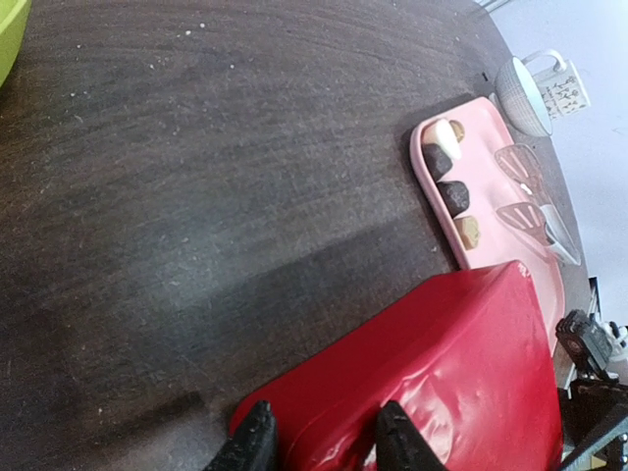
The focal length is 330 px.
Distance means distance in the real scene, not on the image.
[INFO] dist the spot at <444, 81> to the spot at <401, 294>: 0.238 m
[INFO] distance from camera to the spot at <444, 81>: 0.301 m
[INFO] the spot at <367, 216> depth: 0.194 m
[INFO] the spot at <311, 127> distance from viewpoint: 0.183 m
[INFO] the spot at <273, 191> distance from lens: 0.161 m
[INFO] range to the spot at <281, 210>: 0.162 m
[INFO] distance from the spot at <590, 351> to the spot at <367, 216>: 0.205 m
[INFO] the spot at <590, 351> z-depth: 0.188 m
